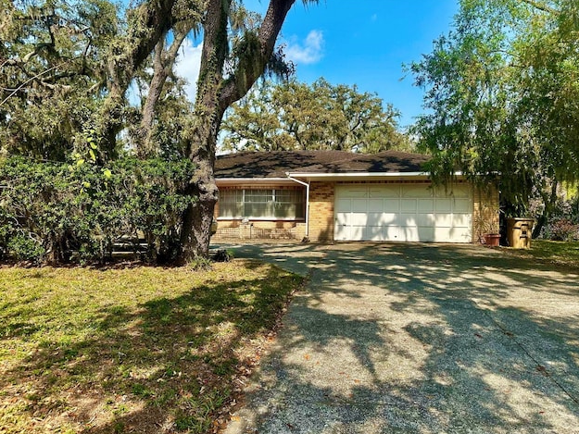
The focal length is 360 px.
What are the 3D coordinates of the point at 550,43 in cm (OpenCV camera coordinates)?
(502, -335, 697)

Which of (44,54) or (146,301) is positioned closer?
(146,301)

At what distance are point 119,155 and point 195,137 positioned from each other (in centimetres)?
210

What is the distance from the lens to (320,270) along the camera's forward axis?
7.65 m

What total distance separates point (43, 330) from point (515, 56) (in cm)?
988

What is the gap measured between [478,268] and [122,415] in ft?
25.3

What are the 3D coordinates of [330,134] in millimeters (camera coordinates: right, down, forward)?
(3297, -6664, 29316)

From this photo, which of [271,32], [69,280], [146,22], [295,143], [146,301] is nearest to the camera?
[146,301]

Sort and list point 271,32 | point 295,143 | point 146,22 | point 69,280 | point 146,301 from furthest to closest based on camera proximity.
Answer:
1. point 295,143
2. point 146,22
3. point 271,32
4. point 69,280
5. point 146,301

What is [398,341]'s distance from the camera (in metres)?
3.79

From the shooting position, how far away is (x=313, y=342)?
376 cm

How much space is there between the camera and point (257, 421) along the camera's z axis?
2426 mm

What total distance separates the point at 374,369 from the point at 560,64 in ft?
23.8

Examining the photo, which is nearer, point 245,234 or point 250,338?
point 250,338

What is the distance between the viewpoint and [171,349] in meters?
3.36

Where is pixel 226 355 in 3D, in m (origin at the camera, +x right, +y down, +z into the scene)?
(-0.58, 1.28, 3.34)

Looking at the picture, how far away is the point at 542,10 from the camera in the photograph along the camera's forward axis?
308 inches

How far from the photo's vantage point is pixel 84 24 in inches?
459

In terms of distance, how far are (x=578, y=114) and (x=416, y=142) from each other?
4.18 m

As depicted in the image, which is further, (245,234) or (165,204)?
(245,234)

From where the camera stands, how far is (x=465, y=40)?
8349 mm

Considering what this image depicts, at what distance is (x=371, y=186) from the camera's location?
13737 millimetres

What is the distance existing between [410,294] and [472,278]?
6.84 ft
